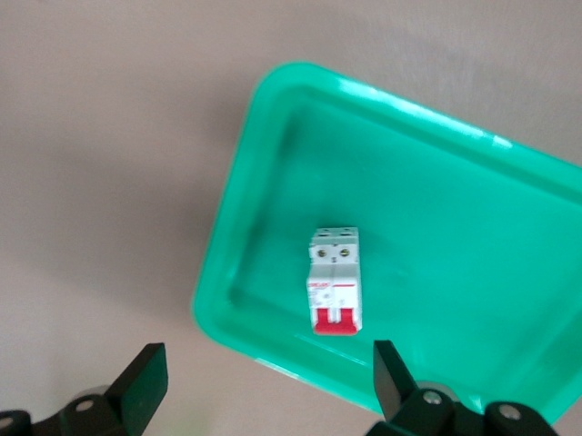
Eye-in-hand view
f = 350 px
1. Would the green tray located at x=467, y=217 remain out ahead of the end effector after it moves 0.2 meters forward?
No
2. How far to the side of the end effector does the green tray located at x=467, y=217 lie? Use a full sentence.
Centering the tool tip on the green tray located at x=467, y=217 calls for a sideways translation of 15.2 centimeters right.
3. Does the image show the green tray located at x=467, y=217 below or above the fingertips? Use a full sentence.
The green tray located at x=467, y=217 appears above the fingertips in the image.
